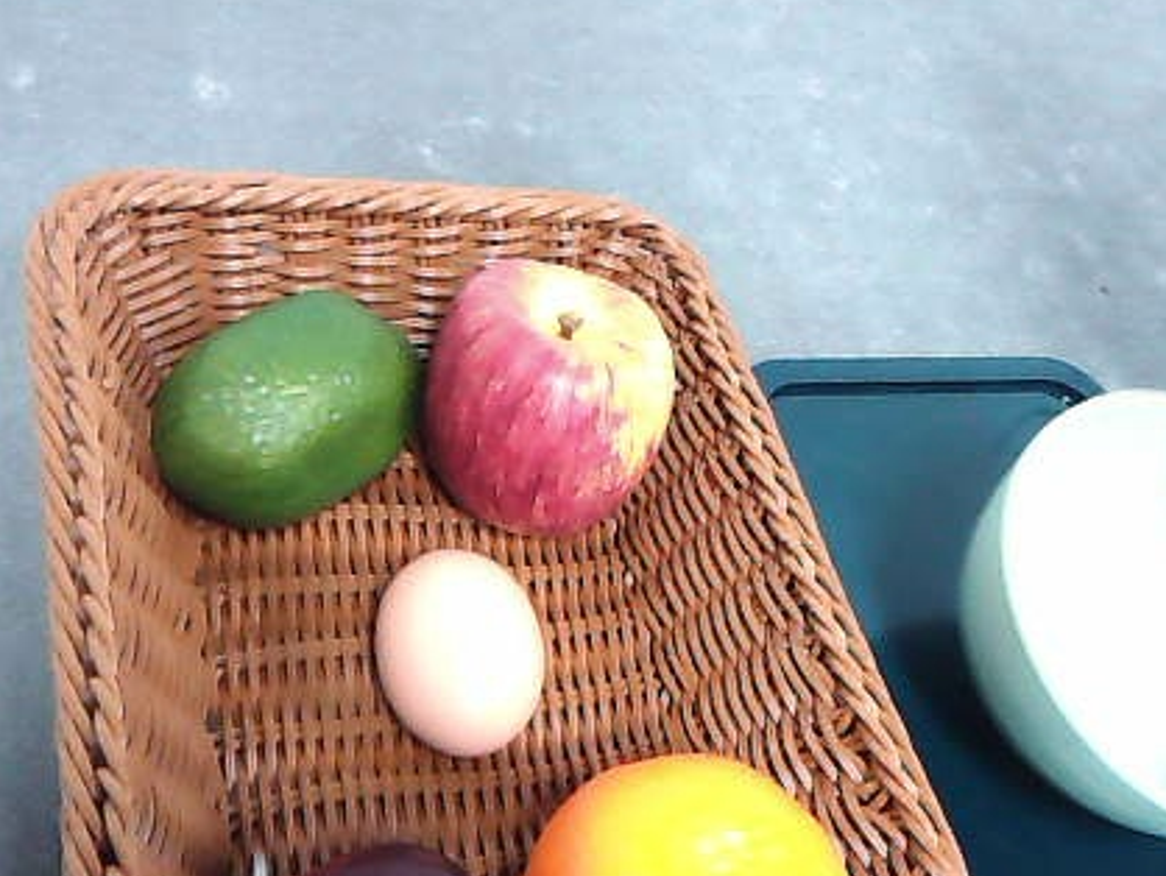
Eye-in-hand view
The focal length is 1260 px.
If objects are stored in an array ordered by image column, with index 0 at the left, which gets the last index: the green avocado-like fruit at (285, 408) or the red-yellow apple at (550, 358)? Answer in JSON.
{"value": "the red-yellow apple"}
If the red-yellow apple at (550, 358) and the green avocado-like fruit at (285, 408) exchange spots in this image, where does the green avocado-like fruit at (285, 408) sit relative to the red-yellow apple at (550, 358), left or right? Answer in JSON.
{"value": "right"}
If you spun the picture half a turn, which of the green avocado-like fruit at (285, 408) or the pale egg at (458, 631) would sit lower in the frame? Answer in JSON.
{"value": "the green avocado-like fruit"}
